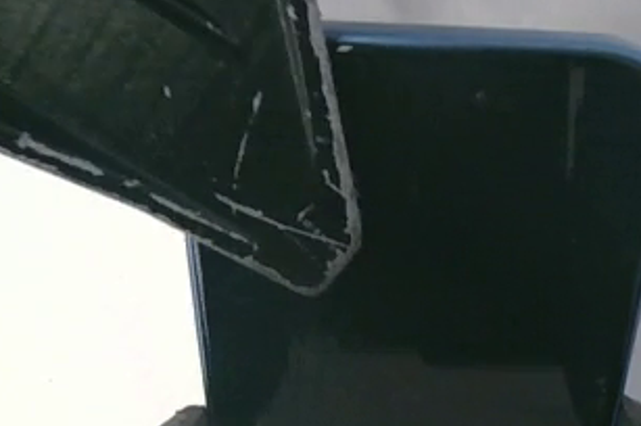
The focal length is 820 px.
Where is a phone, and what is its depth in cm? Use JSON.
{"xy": [412, 416], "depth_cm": 14.1}
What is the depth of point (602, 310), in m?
0.13
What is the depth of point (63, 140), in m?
0.09
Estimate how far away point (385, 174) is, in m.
0.12
